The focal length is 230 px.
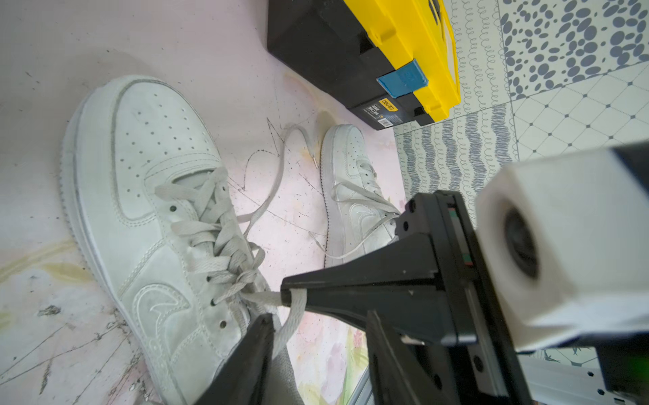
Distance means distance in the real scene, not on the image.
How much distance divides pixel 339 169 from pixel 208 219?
9.12 inches

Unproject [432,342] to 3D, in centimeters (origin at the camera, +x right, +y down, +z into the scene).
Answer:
(4.9, 6.0, 9.9)

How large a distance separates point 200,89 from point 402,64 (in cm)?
25.8

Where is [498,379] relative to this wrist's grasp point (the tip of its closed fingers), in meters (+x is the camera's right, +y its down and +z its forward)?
(0.075, 0.021, 0.000)

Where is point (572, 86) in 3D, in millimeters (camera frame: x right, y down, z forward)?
(526, -215, 473)

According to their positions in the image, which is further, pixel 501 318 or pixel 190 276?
pixel 190 276

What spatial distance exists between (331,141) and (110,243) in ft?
0.974

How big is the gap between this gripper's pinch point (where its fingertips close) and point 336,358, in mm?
333

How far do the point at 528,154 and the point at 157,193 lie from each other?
28.45 inches

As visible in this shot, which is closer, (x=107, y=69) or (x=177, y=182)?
(x=177, y=182)

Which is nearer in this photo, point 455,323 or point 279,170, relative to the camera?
point 455,323

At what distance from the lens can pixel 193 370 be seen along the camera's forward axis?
13.7cm

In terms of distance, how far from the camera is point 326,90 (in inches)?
15.80

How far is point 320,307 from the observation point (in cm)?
11.3

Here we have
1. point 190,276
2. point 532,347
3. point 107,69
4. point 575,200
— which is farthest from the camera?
point 107,69

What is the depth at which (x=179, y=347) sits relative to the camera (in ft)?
0.456

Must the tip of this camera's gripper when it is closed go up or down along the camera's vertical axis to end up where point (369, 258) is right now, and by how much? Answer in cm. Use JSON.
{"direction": "up", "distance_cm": 2.1}

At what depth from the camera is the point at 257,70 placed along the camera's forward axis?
0.303 metres

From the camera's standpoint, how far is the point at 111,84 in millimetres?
155

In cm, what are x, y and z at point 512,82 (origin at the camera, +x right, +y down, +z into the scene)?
(44.8, -25.1, 52.9)

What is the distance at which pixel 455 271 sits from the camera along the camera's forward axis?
0.112 m

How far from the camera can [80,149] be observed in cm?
14.8

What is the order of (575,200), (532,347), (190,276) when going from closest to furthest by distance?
(575,200) < (532,347) < (190,276)

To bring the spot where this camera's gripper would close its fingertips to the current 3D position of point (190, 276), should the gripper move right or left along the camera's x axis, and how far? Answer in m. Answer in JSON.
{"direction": "left", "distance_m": 0.083}

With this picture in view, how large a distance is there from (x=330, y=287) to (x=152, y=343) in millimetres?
123

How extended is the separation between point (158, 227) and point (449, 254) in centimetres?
17.7

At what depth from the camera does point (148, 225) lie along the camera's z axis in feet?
0.494
